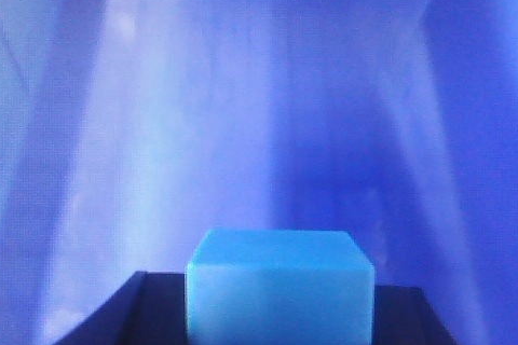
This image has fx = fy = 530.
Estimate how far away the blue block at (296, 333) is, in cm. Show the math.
True span ≈ 3.3 cm
Endpoints: (188, 332), (370, 334)
Apparent span = √((370 - 188)² + (334 - 332)²) = 182 px
Distance from the camera = focal length × true span / apparent span = 530 × 3.3 / 182 = 9.6 cm
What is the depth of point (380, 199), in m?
0.377
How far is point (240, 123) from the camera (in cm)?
39.8
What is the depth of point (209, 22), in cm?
44.4
